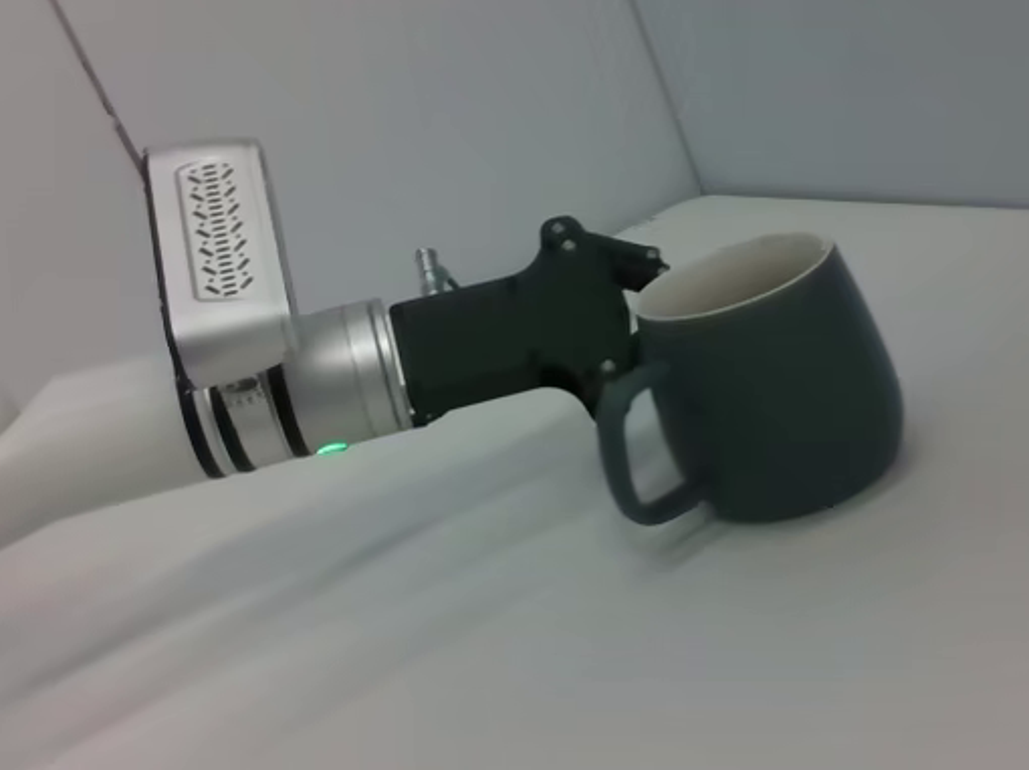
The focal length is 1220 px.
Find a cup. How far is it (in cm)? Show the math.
Pixel: (767, 371)
Opposite edges: (601, 435), (880, 342)
Apparent size = sqrt((880 - 601)^2 + (435 - 342)^2) = 294 px
Real size ≈ 10.9 cm
Depth = focal length * real size / apparent size = 1220 * 10.9 / 294 = 45.2 cm
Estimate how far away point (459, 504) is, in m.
0.572
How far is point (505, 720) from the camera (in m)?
0.401
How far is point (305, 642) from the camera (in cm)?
50.2
